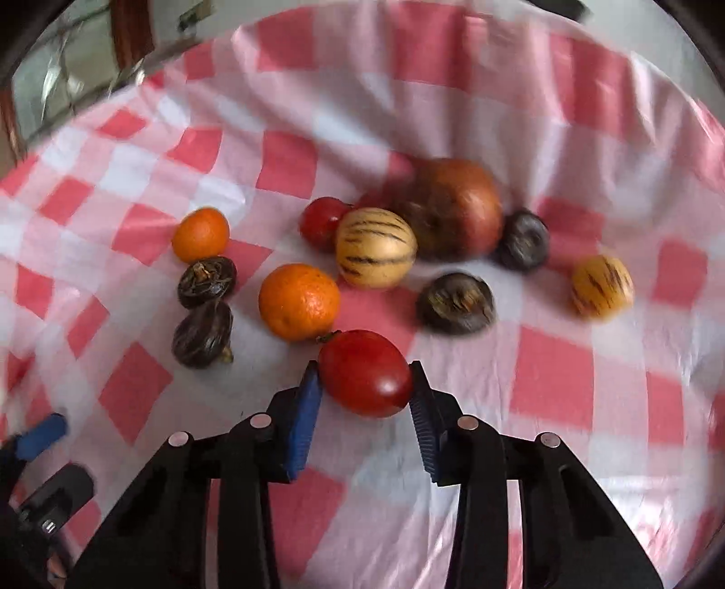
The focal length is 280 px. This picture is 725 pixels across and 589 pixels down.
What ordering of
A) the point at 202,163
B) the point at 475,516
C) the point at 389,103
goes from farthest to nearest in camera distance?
the point at 202,163
the point at 389,103
the point at 475,516

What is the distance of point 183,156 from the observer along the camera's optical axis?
0.21 meters

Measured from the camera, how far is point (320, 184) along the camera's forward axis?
212 millimetres

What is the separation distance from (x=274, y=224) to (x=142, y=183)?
15.0 cm

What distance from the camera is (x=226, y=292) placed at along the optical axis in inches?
6.39

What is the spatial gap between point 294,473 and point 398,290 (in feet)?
0.40

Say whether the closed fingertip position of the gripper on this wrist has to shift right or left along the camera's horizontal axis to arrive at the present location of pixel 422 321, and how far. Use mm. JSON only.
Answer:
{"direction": "right", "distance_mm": 31}

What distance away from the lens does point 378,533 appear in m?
0.09

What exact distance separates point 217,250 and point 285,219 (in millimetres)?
63

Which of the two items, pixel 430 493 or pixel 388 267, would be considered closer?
pixel 430 493

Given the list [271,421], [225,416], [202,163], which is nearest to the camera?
[271,421]

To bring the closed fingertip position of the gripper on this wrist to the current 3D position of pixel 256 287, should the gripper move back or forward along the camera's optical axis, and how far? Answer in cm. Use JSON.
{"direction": "forward", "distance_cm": 4.5}

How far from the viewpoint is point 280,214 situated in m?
0.22

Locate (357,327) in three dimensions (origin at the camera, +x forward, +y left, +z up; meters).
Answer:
(0.152, 0.004, -0.014)

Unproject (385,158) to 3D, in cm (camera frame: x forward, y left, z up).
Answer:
(18.3, -1.6, 10.3)

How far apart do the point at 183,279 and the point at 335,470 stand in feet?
0.47

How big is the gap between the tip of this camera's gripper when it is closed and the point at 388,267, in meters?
0.06

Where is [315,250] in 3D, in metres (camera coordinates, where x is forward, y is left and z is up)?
(0.193, 0.035, 0.036)

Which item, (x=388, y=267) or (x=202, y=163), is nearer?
(x=388, y=267)

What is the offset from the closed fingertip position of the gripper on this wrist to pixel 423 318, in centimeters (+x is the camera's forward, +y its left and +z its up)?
(1.3, -2.9, 2.7)

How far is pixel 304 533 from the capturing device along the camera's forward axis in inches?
3.39

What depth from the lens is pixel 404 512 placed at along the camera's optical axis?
0.09 m

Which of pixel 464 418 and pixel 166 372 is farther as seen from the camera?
pixel 166 372

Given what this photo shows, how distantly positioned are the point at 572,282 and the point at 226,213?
283 mm

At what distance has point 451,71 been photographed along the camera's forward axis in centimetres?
11.3

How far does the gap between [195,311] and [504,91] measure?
209mm

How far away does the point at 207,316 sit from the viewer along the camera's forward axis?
0.406 ft
